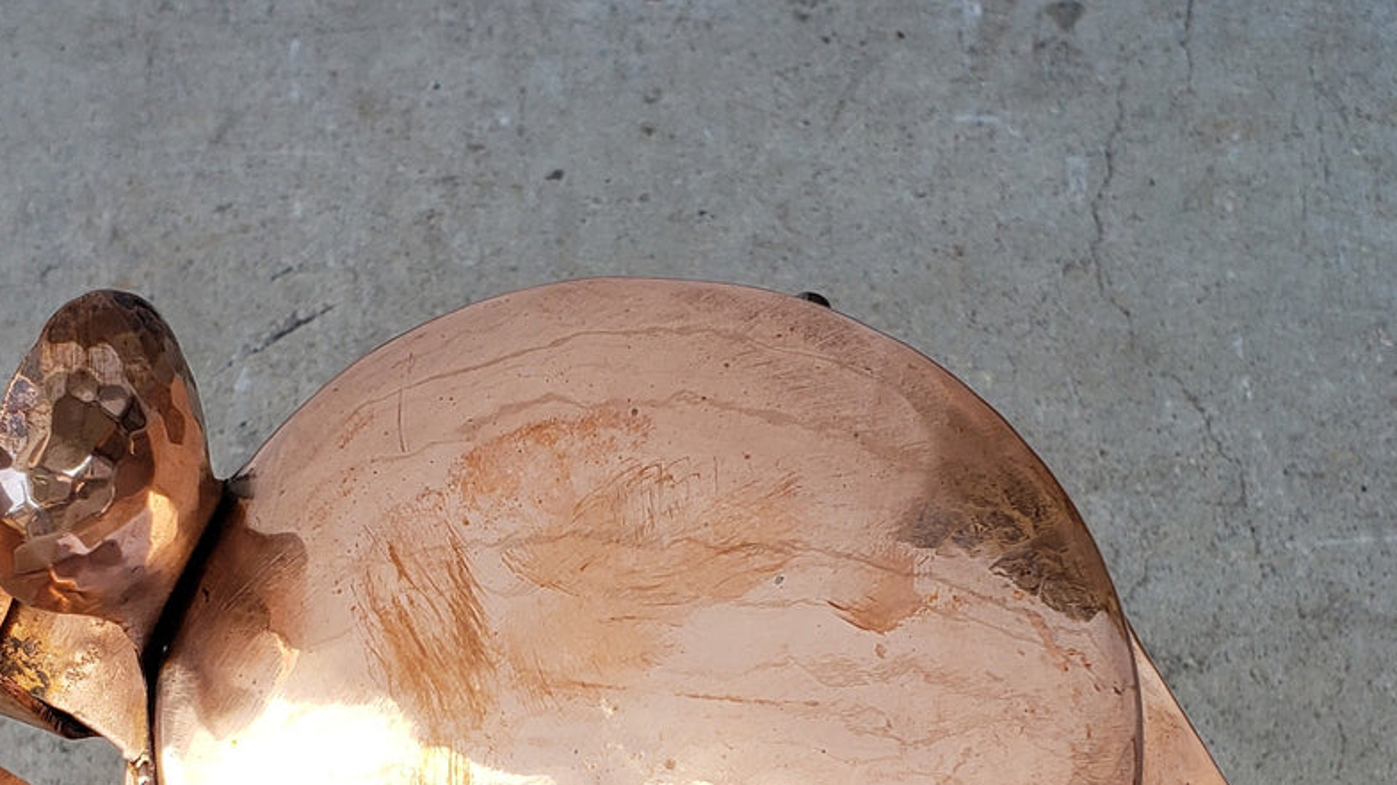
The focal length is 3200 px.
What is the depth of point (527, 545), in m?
0.55
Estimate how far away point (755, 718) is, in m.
0.53
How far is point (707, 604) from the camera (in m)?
0.54
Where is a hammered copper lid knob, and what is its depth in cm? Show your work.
Position in the image: (98, 465)
Opposite edges: (86, 613), (111, 289)
Apparent size = sqrt((111 - 86)**2 + (613 - 289)**2) = 325 px
Physical size ~ 5.5 cm
Distance = focal length * physical size / apparent size = 3200 * 5.5 / 325 = 54.2 cm
